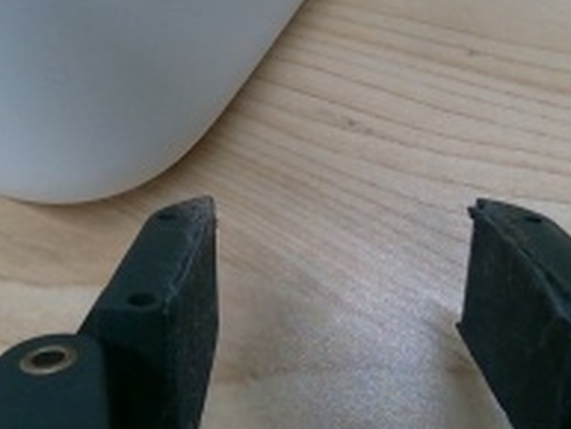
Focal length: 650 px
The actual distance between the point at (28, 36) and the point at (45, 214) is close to 2.1in.
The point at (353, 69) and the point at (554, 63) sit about 1.8in from each other.
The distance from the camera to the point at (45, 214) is 5.3in.
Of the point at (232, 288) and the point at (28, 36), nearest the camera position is the point at (28, 36).
